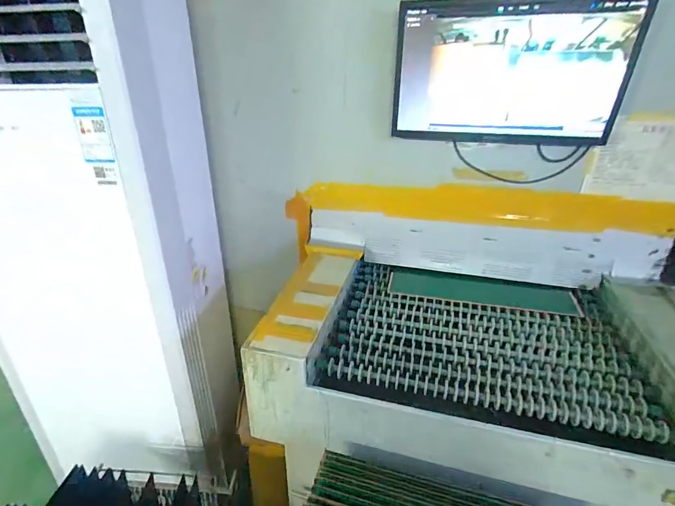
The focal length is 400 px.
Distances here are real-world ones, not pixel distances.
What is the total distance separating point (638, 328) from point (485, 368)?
41.0 cm

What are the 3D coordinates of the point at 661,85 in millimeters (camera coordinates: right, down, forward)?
(1003, -519, 1315)

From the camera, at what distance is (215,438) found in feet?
4.07

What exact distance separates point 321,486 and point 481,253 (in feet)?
2.91

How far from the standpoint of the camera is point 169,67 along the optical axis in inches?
36.95

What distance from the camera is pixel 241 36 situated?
119.6 cm

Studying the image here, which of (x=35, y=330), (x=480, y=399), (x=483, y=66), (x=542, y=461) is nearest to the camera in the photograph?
(x=542, y=461)

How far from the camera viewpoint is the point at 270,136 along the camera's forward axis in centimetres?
133.6

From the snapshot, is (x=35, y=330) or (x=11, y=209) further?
(x=35, y=330)

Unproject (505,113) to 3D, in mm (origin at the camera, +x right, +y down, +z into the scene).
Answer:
(441, -364, 1087)

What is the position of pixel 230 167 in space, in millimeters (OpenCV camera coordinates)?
(-384, -303, 1402)

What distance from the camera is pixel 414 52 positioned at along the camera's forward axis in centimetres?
104.2

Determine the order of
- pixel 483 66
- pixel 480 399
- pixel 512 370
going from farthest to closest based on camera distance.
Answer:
pixel 483 66 → pixel 512 370 → pixel 480 399

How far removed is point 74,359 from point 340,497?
1036 mm

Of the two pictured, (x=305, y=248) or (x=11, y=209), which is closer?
(x=11, y=209)

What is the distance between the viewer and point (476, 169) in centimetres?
119.3

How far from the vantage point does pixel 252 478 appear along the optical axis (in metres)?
1.35

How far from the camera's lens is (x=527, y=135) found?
1.12 meters

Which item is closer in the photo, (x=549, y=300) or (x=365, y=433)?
(x=365, y=433)

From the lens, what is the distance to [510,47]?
3.282 ft

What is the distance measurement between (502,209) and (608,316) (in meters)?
0.42

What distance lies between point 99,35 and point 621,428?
4.219 feet

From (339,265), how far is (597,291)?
79.4 cm
